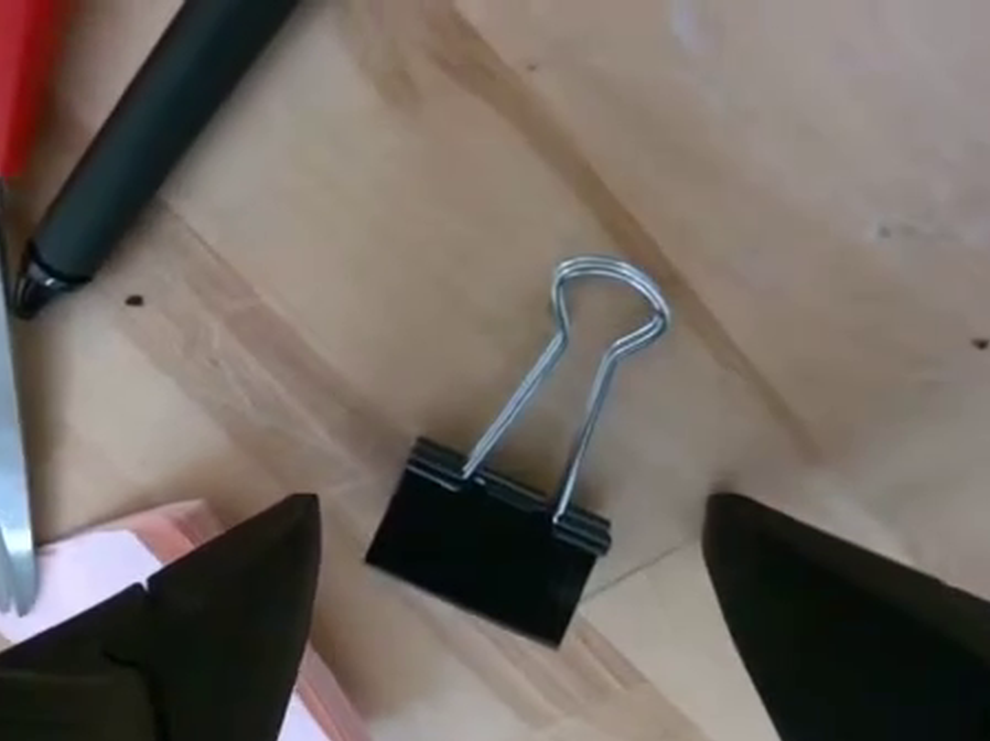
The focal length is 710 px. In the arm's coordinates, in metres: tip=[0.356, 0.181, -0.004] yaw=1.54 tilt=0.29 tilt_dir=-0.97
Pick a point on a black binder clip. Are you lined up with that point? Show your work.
Black binder clip: at (492, 537)
Spot straight below the gripper: (512, 519)
Offset right in the image ≈ -0.001 m
Offset up in the image ≈ 0.004 m
Image right, in the arm's axes = (cos(yaw), sin(yaw)) = (cos(1.54), sin(1.54)) = (0.031, 1.000)
Image up, in the arm's axes = (-sin(yaw), cos(yaw)) = (-1.000, 0.031)
Move = offset right · image right + offset up · image up = -0.001 · (0.031, 1.000) + 0.004 · (-1.000, 0.031) = (-0.004, -0.001) m
New position = tip + move = (0.356, 0.181) + (-0.004, -0.001) = (0.352, 0.180) m
Length of the move = √((-0.004)² + (-0.001)²) = 0.004 m
Lined up (within 0.02 m)? 0.004 < 0.02, so yes
